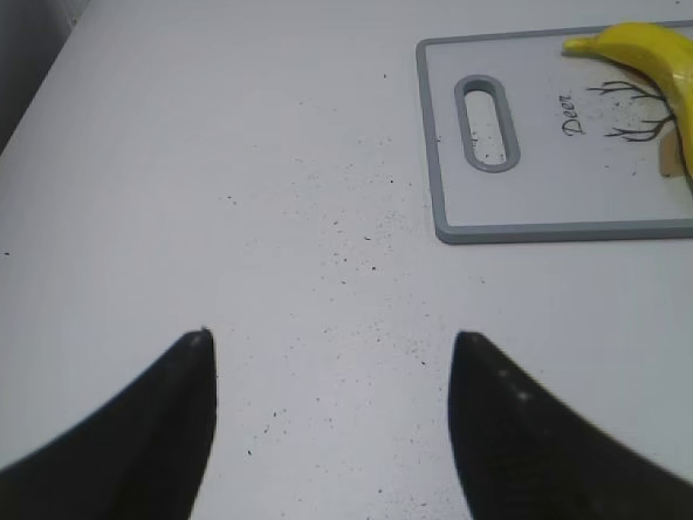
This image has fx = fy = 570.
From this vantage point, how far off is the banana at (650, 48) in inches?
About 18 inches
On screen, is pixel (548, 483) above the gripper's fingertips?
No
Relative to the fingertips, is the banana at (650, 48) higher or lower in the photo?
Higher
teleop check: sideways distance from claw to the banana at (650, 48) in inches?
Right by 10 inches
